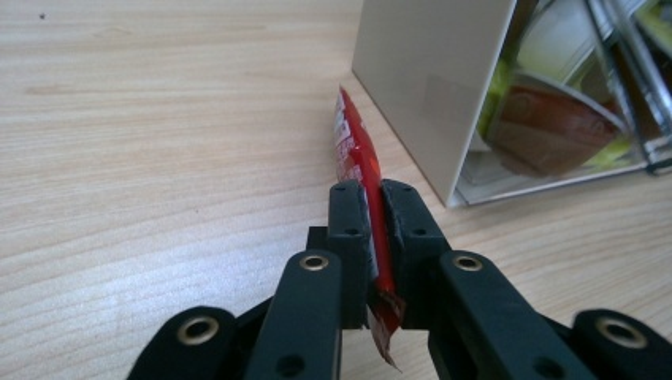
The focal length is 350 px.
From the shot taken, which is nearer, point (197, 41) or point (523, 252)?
point (523, 252)

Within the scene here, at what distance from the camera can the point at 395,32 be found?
185 mm

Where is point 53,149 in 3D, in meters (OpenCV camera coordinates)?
(-0.137, -0.020, 0.165)

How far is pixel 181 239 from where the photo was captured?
0.484ft

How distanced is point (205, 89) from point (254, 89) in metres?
0.029

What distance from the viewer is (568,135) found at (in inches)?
5.22

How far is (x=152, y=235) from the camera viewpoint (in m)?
0.147

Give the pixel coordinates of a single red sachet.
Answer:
(354, 149)

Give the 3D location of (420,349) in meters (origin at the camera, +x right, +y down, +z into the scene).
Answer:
(0.033, 0.062, 0.133)

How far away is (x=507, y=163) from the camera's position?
0.154 m

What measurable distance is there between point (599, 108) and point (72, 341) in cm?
20.5

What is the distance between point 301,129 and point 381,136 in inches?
1.86

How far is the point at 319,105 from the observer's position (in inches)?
8.44

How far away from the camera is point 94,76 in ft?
0.654

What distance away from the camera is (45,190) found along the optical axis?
151mm

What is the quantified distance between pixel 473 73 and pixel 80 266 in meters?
0.177

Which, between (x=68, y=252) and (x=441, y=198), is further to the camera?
(x=441, y=198)

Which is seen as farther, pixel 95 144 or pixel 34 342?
pixel 95 144
